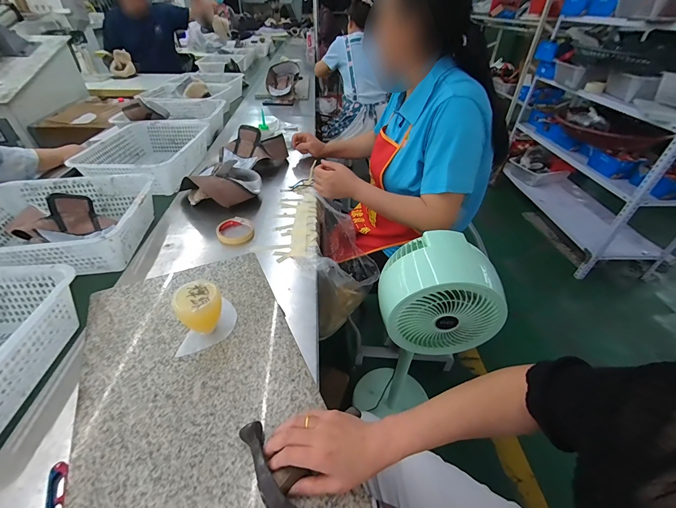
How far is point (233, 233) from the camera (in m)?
0.739
